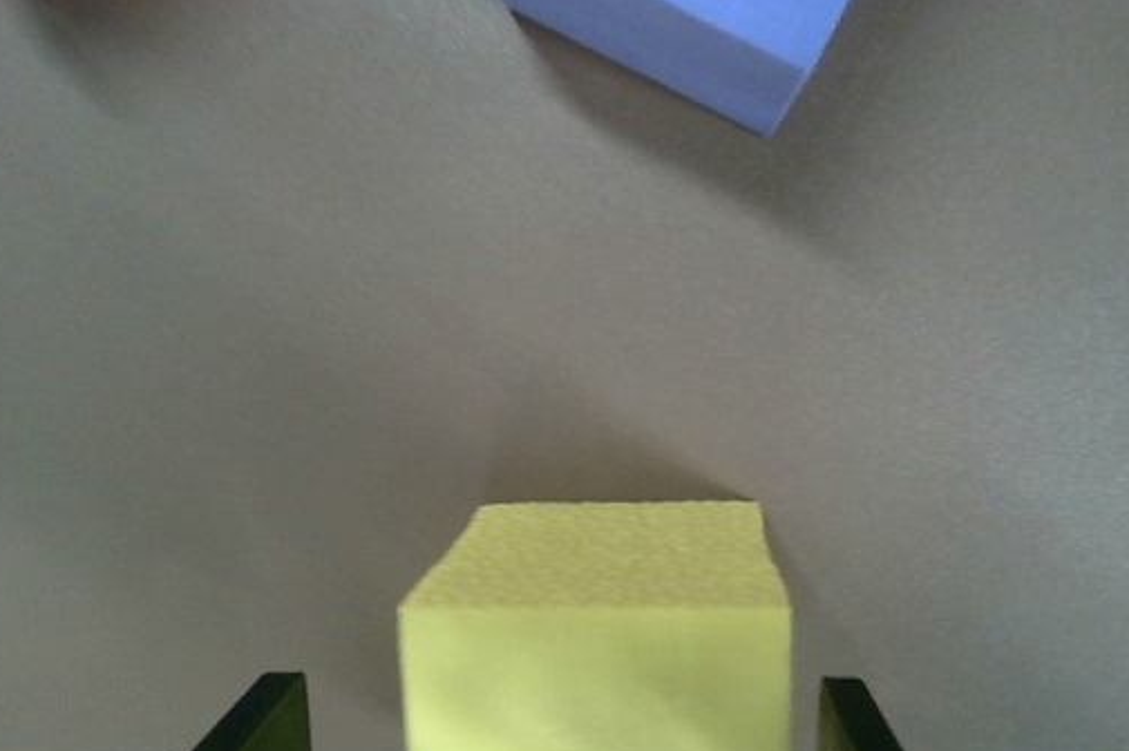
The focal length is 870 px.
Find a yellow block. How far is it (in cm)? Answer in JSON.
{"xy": [598, 647], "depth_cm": 12.9}
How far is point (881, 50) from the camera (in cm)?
17.2
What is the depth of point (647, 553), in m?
0.154
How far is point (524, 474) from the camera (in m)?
0.191
